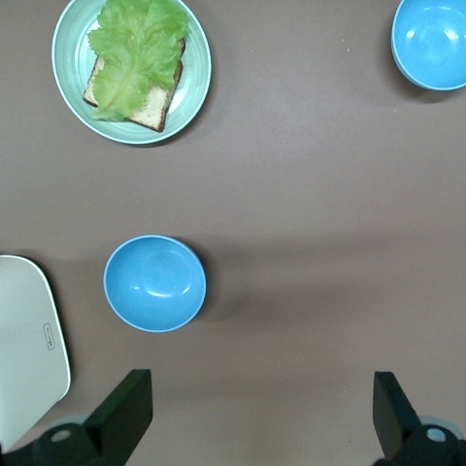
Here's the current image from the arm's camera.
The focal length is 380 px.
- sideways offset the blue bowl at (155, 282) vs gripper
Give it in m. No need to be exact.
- Roughly 0.18m to the left.
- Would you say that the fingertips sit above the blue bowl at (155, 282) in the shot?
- No.
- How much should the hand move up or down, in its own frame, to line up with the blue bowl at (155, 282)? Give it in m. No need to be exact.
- It's 0.04m down.
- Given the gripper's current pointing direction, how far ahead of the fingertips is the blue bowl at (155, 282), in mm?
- That'd be 374mm.
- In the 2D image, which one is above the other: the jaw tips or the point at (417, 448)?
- In the 2D image, the jaw tips are above the point at (417, 448).
